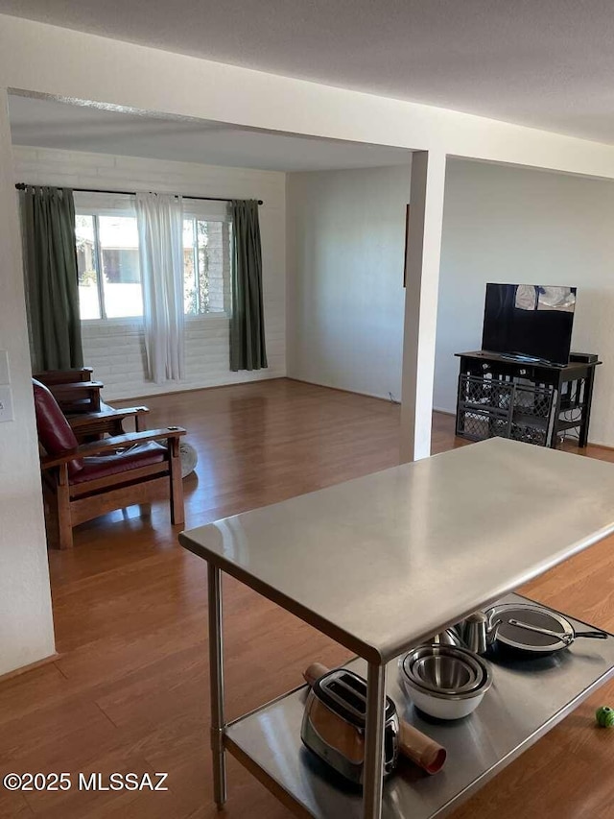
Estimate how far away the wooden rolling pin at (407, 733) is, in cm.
157.7
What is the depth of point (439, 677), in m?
1.76
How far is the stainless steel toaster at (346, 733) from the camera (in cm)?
161.8
